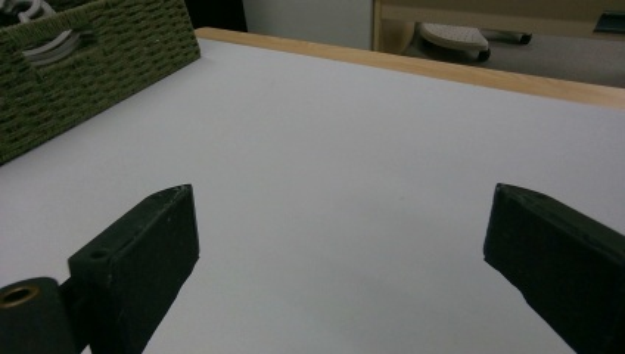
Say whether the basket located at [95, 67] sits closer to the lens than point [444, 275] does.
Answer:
no
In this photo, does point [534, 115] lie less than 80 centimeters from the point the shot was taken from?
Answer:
yes
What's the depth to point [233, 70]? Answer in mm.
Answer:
~491 millimeters
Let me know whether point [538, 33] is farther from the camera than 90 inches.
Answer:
no
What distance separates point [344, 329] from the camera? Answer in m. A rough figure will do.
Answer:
~0.20 meters
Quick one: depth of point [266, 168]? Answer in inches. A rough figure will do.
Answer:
~12 inches
